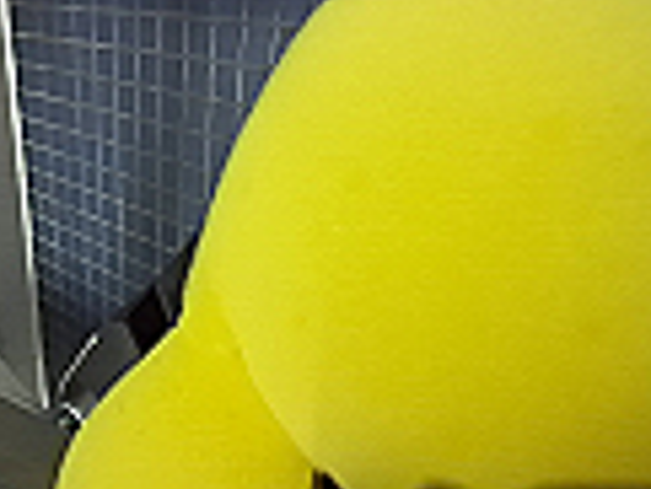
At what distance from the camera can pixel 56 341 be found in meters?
1.102

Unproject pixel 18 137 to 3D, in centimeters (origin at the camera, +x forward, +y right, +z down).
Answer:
(96.5, -66.3, -23.3)

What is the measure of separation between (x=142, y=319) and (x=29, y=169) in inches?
29.21

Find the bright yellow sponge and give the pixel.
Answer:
(470, 228)

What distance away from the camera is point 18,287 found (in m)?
1.061

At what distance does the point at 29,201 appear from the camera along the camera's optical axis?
100.6cm

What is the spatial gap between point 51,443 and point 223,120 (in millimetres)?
511

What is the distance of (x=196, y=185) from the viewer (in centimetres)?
71.3

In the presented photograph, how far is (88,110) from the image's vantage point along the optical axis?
2.690ft

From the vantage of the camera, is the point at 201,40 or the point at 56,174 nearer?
the point at 201,40

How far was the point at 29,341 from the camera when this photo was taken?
1126mm

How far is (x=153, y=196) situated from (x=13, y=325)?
2.028ft

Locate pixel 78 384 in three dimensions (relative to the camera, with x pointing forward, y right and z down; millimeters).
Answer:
(503, -277, 157)

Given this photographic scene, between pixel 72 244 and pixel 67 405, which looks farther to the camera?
pixel 72 244

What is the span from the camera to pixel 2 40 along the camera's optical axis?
2.916 ft

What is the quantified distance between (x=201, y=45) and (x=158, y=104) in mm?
134

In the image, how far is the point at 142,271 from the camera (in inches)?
33.16
